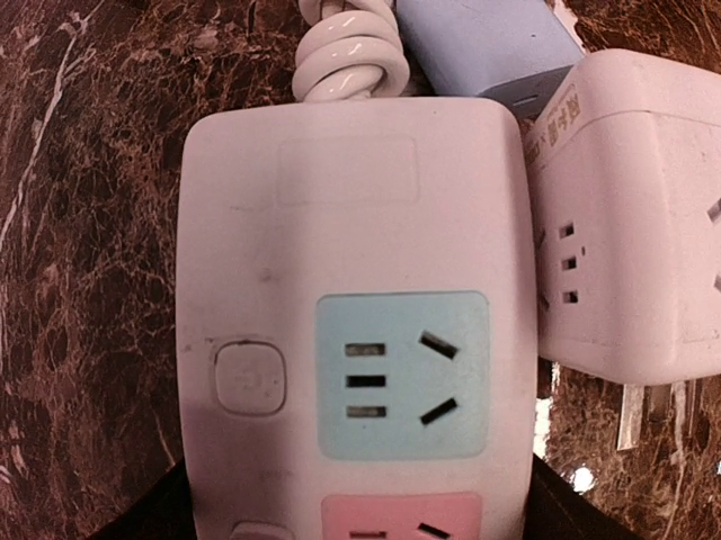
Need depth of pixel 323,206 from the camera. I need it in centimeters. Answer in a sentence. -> Along the camera's viewing axis, pixel 323,206 is 7.6 centimeters out.
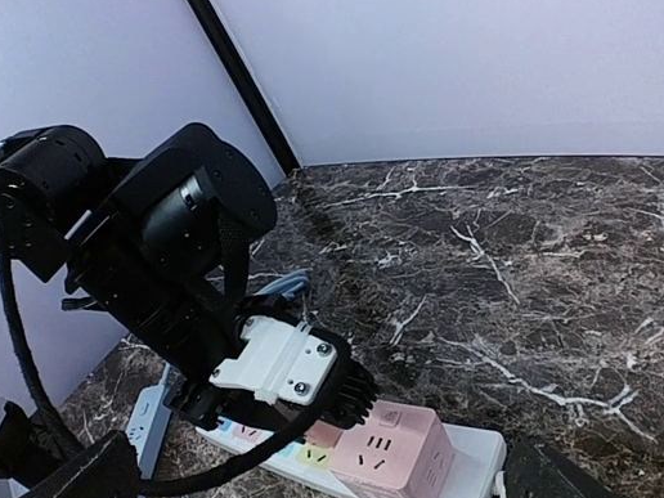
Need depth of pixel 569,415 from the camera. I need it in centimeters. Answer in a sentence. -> Along the camera's viewing axis, pixel 569,415 is 29.9 centimeters out.
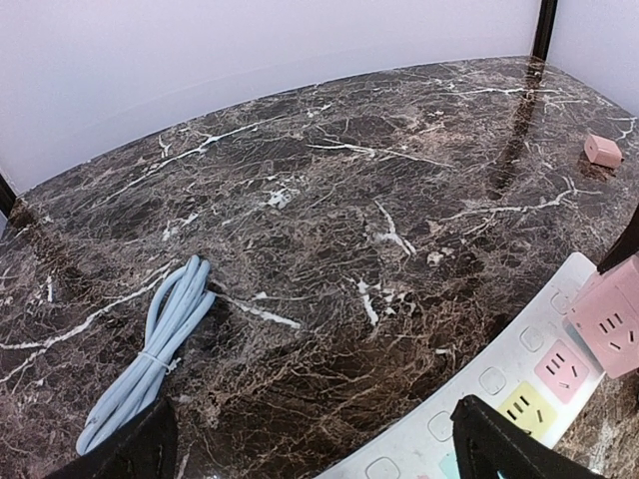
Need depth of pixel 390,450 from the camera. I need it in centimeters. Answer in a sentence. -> Along the camera's viewing axis, pixel 390,450 is 15.5 centimeters out.
